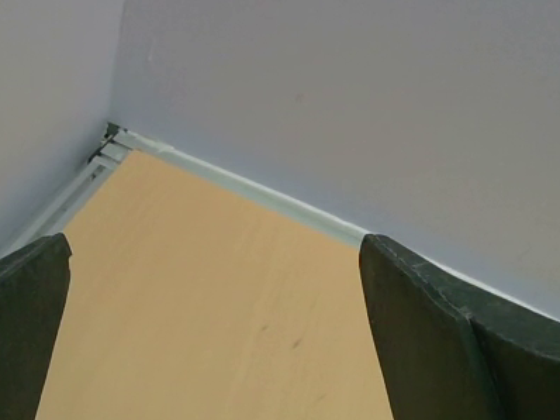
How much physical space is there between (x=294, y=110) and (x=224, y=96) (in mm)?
82

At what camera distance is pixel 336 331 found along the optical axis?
1.799 feet

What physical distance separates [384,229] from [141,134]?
32.2cm

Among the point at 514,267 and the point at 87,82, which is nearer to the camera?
the point at 87,82

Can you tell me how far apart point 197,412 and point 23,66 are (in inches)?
12.41

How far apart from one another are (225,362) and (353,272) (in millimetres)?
194

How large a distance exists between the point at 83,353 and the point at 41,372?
1.126 ft

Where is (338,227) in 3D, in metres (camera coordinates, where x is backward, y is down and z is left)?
(-0.671, 0.021, -0.069)

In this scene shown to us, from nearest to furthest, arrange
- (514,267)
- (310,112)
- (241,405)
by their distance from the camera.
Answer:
(241,405), (310,112), (514,267)

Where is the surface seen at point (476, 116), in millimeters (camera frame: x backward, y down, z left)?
(-548, -92, -190)

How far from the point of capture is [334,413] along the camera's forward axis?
1.589 ft

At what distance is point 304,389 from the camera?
1.611ft

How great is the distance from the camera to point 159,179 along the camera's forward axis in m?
0.623

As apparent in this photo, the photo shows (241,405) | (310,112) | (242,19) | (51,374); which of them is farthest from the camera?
(310,112)

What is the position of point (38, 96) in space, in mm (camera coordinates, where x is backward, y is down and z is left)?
(-481, -103, 220)

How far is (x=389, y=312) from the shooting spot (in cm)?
13.0

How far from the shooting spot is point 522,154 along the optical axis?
1.837 ft

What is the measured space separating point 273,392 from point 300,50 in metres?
0.327

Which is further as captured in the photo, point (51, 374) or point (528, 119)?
point (528, 119)

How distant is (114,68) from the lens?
0.625 m

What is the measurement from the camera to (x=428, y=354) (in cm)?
10.5

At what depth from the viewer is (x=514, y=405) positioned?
0.074 metres
